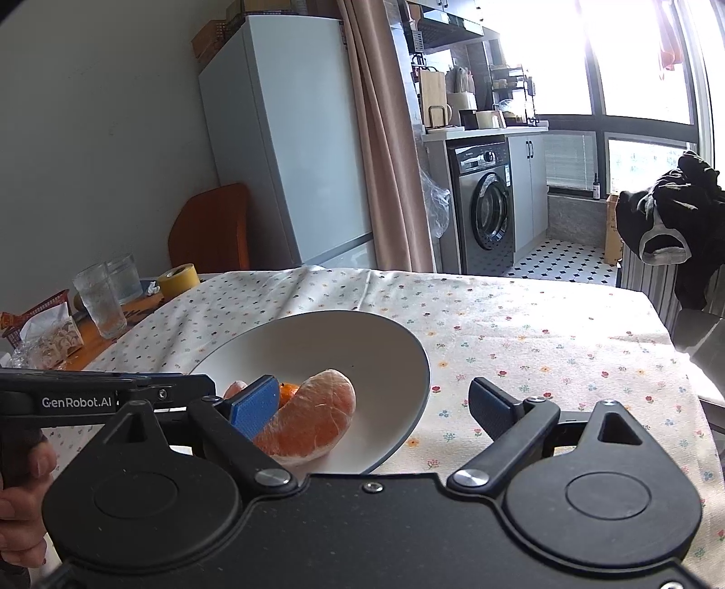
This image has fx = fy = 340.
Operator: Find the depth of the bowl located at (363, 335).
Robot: 29.8 cm
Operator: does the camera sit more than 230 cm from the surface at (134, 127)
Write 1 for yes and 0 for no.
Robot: 0
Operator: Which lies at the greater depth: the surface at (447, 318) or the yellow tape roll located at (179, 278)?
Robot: the yellow tape roll located at (179, 278)
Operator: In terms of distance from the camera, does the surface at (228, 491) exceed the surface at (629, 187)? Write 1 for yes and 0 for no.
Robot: 0
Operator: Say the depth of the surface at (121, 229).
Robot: 105.0 cm
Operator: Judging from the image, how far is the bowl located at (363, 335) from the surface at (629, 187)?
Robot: 262.0 cm
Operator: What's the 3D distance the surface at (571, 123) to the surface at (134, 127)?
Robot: 273.1 cm
